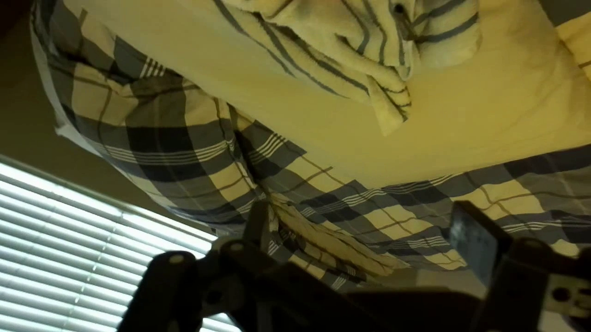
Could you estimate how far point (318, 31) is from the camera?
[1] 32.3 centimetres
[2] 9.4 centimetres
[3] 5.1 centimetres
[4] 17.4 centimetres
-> 1
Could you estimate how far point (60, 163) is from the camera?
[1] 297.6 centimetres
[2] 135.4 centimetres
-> 2
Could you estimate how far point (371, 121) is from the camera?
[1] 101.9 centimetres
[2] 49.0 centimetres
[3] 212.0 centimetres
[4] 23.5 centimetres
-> 2
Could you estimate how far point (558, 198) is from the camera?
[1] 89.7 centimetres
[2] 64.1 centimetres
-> 2
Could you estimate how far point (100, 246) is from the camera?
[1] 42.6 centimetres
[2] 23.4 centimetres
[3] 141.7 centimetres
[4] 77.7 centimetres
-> 3
